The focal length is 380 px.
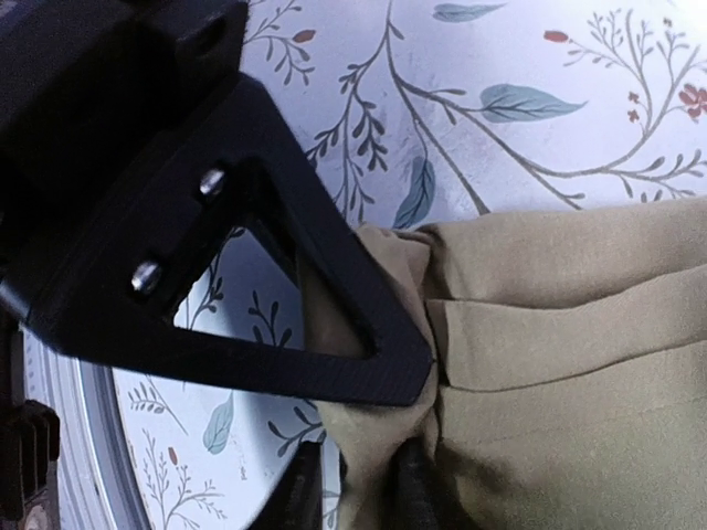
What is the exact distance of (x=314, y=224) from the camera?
2.93 inches

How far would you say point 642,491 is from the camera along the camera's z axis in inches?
2.34

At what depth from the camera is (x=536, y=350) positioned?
0.079 meters

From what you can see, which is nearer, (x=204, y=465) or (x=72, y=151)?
(x=72, y=151)

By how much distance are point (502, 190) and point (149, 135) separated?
87 mm

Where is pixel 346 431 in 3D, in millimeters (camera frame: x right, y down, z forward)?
(-2, 40, 82)

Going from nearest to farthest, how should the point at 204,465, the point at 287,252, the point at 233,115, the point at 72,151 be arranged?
the point at 72,151 → the point at 233,115 → the point at 287,252 → the point at 204,465

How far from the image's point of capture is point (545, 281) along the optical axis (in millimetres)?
82

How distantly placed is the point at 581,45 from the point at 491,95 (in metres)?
0.037

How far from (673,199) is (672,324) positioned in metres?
0.032

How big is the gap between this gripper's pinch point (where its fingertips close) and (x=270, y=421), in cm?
3.9

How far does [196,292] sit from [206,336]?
0.089 meters

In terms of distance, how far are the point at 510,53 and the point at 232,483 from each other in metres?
0.180

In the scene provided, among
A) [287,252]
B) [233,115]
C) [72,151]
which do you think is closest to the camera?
[72,151]

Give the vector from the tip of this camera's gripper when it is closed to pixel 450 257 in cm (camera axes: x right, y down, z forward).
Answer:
(2.3, -5.3, 0.1)

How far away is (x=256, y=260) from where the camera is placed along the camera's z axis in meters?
0.129

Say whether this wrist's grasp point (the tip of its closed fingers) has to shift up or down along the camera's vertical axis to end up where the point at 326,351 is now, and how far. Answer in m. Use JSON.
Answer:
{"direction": "up", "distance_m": 0.033}

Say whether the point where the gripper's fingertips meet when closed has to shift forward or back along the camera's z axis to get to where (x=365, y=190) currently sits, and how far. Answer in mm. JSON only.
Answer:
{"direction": "forward", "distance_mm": 22}

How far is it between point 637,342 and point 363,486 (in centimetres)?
7.4

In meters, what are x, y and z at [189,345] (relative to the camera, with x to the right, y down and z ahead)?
(-0.028, 0.014, 0.058)

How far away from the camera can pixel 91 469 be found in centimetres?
16.8

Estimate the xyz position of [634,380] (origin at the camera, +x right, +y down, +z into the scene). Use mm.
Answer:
(63, 27, 65)

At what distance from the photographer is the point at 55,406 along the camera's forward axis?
194 mm

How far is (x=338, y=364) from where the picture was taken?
2.93 inches

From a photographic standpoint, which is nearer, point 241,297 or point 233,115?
point 233,115

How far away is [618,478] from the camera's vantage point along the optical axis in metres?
0.063

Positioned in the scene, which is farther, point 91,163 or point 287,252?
point 287,252
